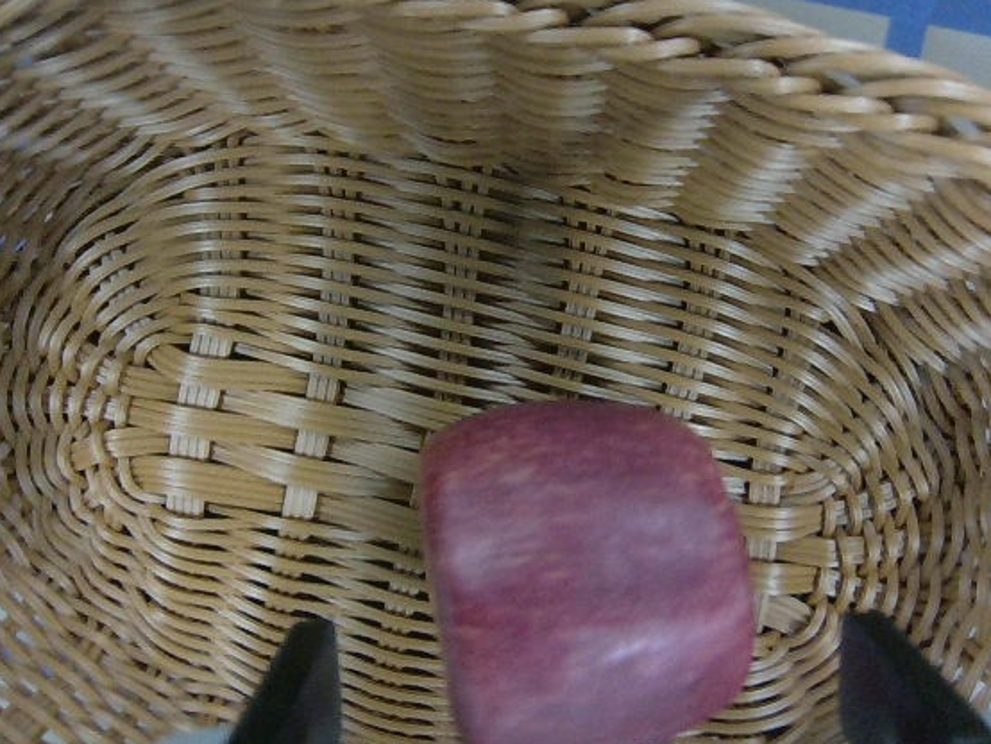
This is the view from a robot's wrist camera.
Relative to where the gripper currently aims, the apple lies 0.2 centimeters right and 0.9 centimeters up.
